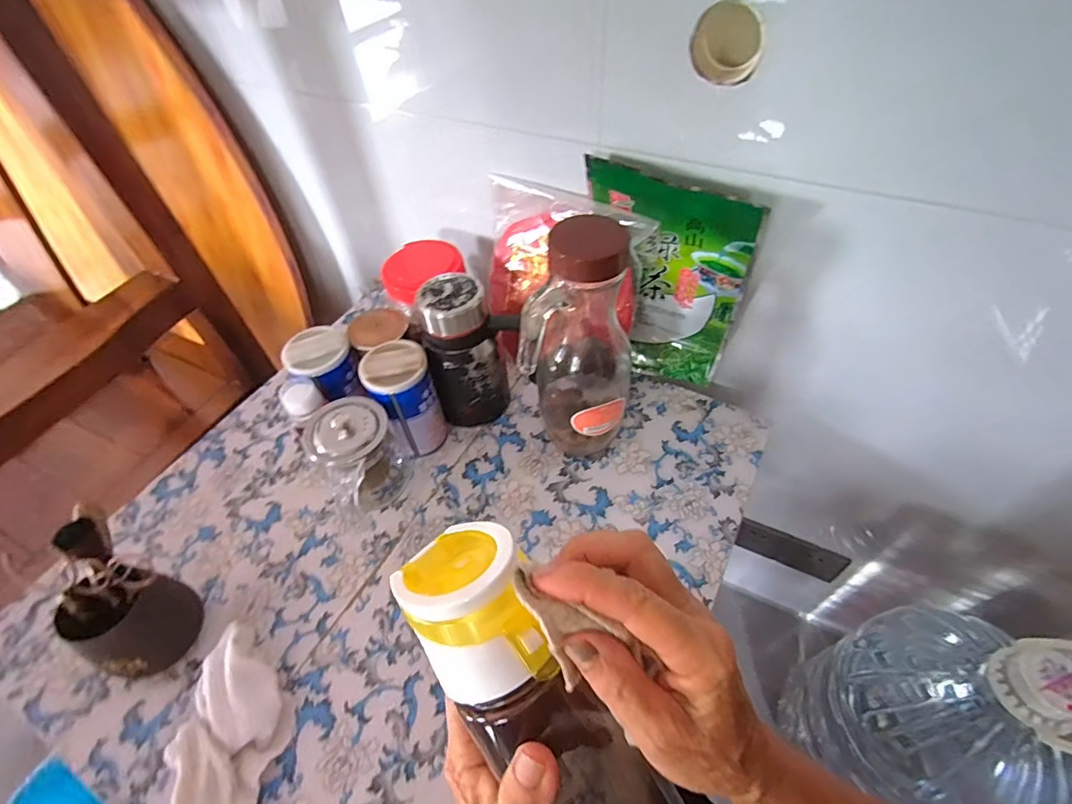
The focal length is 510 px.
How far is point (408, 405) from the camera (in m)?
0.51
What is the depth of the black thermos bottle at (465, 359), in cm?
55.4
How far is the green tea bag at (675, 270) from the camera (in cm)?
55.1
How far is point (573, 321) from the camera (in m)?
0.44
